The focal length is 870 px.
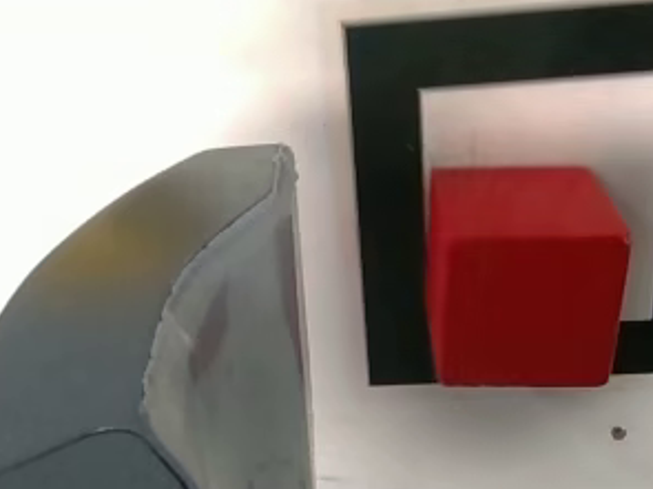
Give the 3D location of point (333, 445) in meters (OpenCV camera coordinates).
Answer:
(0.002, 0.062, 0.266)

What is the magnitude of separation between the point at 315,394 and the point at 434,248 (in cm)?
6.8

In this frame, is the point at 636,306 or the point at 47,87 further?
the point at 636,306

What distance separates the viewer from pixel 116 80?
215 millimetres

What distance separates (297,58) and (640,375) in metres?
0.134

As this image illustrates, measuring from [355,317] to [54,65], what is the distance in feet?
0.347

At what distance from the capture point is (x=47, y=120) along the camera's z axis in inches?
8.68

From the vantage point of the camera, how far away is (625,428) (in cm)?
26.0

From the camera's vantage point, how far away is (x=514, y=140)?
0.220m

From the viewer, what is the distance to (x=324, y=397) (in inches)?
10.15

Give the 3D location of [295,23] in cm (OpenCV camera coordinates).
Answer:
(-0.8, -5.3, 20.8)

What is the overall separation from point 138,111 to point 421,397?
116 mm

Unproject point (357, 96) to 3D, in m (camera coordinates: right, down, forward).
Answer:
(0.008, -0.037, 0.216)

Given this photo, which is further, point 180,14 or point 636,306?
point 636,306

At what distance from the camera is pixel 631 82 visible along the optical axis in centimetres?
21.3

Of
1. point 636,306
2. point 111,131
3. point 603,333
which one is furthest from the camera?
point 636,306

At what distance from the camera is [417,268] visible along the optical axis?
0.238 meters

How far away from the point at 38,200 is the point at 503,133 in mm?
124

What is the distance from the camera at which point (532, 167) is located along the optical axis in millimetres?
222

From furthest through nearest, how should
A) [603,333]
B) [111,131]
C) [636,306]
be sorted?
[636,306]
[111,131]
[603,333]

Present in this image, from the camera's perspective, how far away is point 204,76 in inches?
8.43

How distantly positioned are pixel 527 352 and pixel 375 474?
0.089 m

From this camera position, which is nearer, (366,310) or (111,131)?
(111,131)
